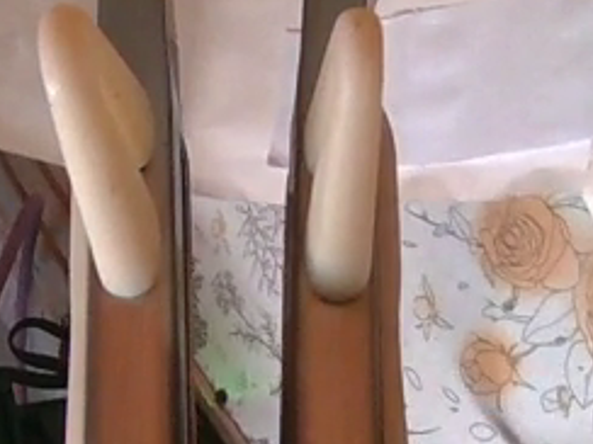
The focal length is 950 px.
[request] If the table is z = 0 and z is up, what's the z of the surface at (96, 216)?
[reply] Roughly 0.178 metres
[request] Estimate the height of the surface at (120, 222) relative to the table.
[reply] Roughly 0.177 metres
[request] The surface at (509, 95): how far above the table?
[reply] Roughly 0.018 metres
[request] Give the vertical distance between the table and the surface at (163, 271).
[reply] Roughly 0.173 metres
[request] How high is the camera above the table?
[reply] Roughly 0.214 metres
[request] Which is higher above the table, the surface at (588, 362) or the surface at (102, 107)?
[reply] The surface at (102, 107)
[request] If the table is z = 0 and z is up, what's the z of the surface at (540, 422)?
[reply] Roughly 0.000 metres
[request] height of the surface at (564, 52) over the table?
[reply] Roughly 0.015 metres
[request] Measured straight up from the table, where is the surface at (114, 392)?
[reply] Roughly 0.179 metres
